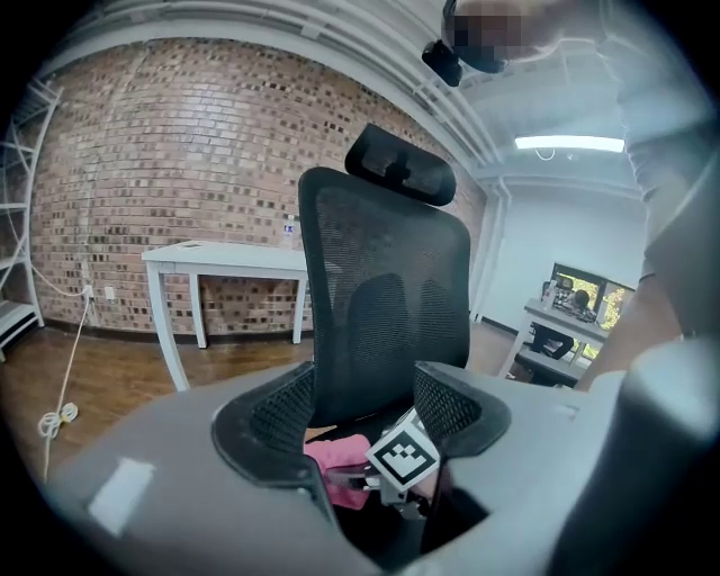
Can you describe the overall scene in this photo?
This is a fisheye view of an office-like room with a brick wall, a wood-look floor and white tables. A black mesh chair with a headrest stands in the middle, and part of a person is visible at the upper right. Another person sits at a table near a window in the background.
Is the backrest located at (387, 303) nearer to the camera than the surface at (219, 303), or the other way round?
the backrest located at (387, 303)
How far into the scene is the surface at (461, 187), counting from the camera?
2076 millimetres
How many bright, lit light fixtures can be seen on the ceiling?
There is one lit light fixture on the ceiling.
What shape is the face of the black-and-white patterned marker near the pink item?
The face of the marker is square.
